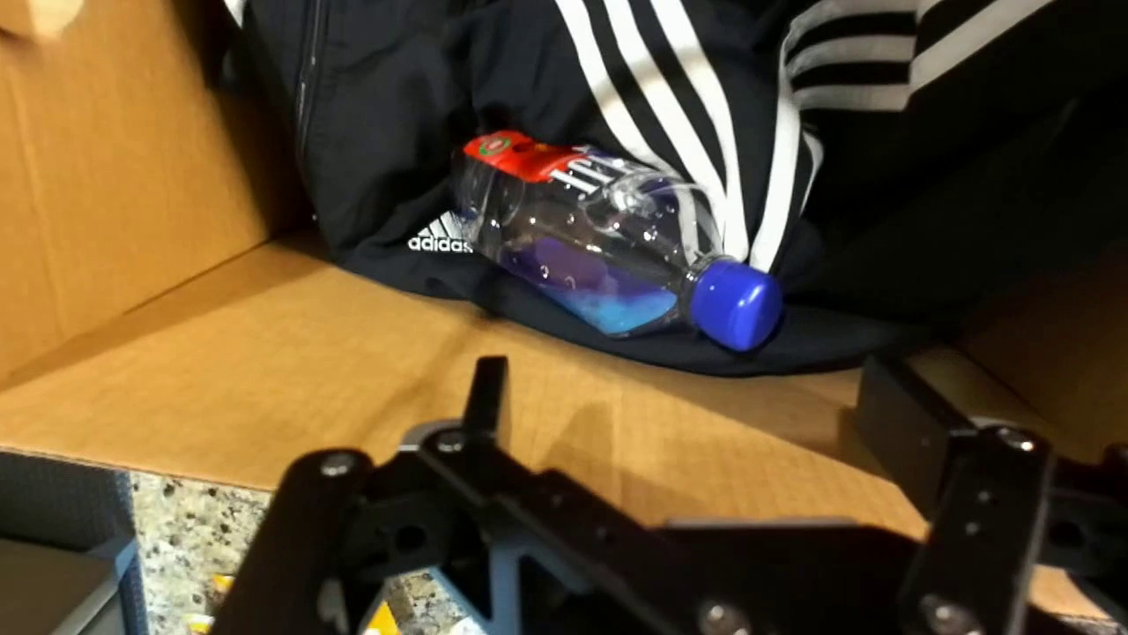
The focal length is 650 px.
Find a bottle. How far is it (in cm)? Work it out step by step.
Position in the image: (608, 233)
Edges: (591, 326), (641, 164)
Size in pixels = √((641 - 591)² + (326 - 164)²) = 170 px
True size ≈ 7.0 cm
Depth = focal length × true size / size in pixels = 650 × 7.0 / 170 = 26.8 cm
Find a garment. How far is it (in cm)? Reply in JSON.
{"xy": [397, 106], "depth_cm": 28.1}
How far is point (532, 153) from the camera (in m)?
0.294
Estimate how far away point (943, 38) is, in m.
0.204
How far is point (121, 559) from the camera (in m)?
1.657
